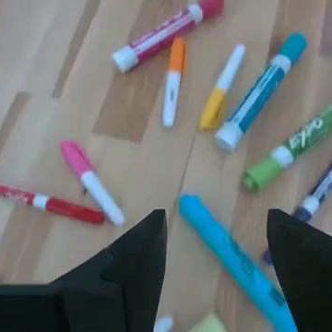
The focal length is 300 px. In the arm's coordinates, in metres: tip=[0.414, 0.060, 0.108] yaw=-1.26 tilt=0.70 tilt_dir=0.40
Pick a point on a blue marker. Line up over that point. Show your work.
Blue marker: pixel (233, 263)
Where the gripper would land: (215, 242)
Error right in the picture: about 0.011 m
Error up in the picture: about -0.014 m
Picture right, in the arm's axes = (cos(yaw), sin(yaw)) = (cos(-1.26), sin(-1.26)) = (0.306, -0.952)
Picture up, in the arm's axes = (-sin(yaw), cos(yaw)) = (0.952, 0.306)
Move = error right * picture right + error up * picture up = 0.011 * (0.306, -0.952) + (-0.014) * (0.952, 0.306) = (-0.010, -0.015) m
Goal = tip + move = (0.414, 0.060) + (-0.010, -0.015) = (0.404, 0.045) m
Length of the move = sqrt((-0.010)^2 + (-0.015)^2) = 0.018 m
Lined up before the move (within 0.02 m)? 0.018 < 0.02, so yes
